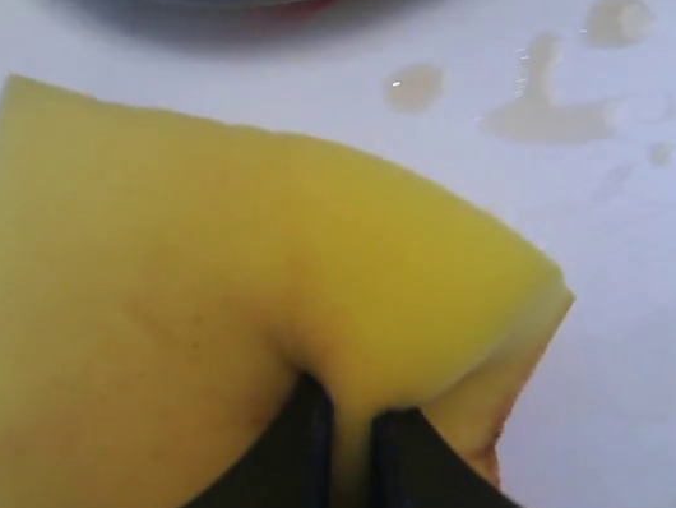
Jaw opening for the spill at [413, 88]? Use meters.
0.016 meters.
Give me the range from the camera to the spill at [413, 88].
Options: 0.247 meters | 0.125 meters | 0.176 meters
0.176 meters
